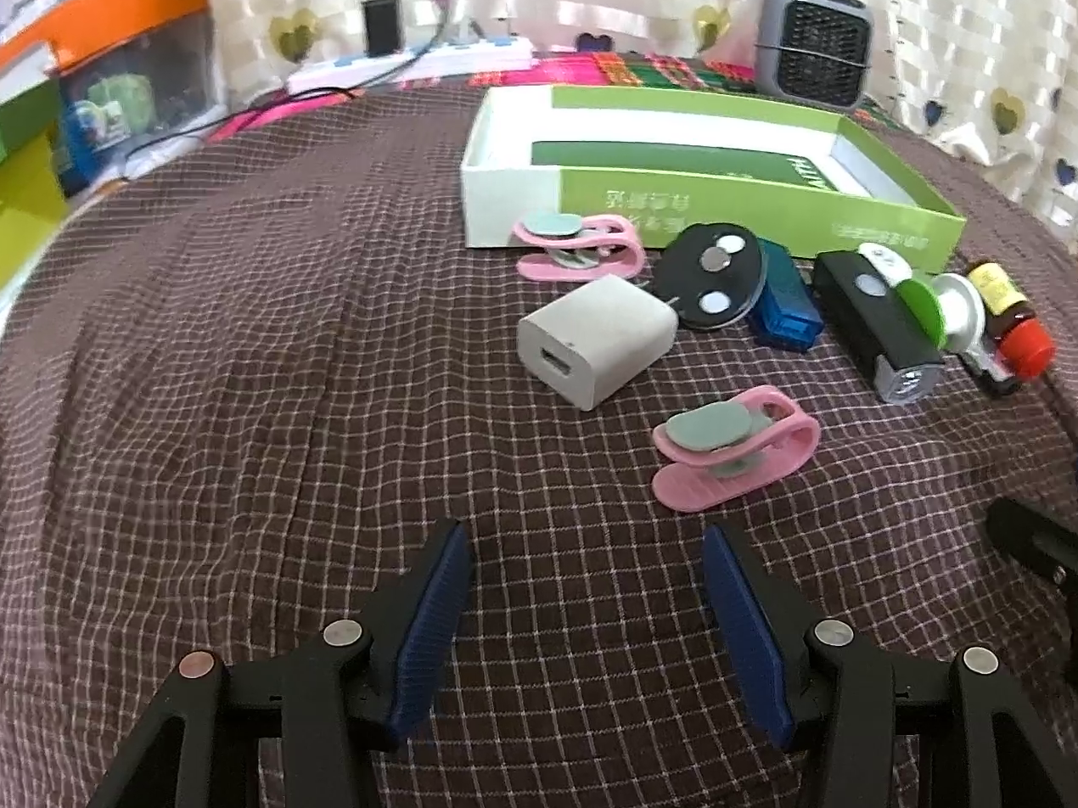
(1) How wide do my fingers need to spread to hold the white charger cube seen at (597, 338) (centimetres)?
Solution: Close to 4.5 centimetres.
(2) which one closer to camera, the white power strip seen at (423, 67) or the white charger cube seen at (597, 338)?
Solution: The white charger cube is nearer the lens.
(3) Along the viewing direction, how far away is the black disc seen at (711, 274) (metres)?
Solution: The camera is 0.181 metres from the black disc seen at (711, 274).
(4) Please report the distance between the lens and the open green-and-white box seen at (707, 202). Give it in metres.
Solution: Looks like 0.195 metres.
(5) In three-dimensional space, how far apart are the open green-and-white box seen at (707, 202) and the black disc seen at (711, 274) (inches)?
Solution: It's about 1.4 inches.
